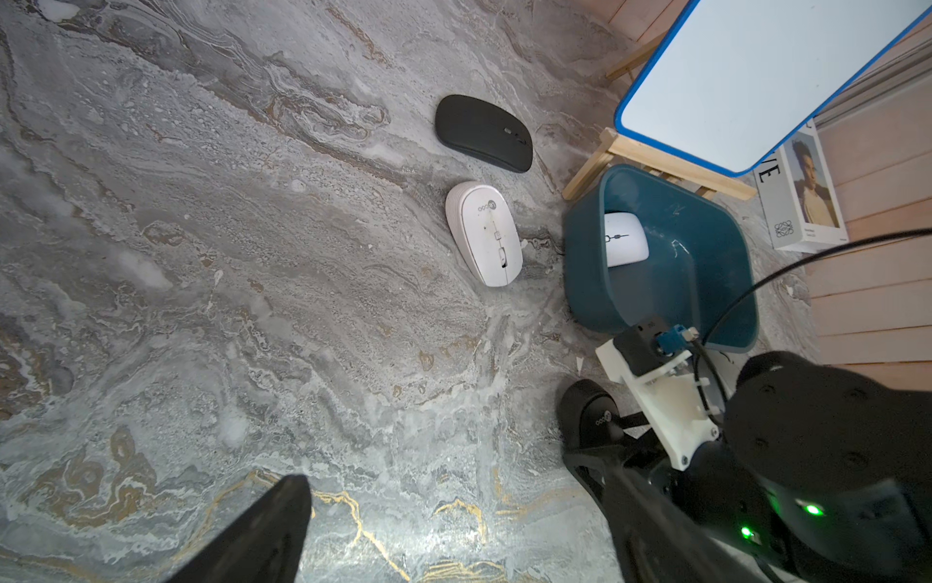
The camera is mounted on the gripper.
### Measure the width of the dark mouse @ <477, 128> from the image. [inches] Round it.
2 inches

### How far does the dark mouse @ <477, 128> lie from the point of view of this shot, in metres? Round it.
0.32 metres or so.

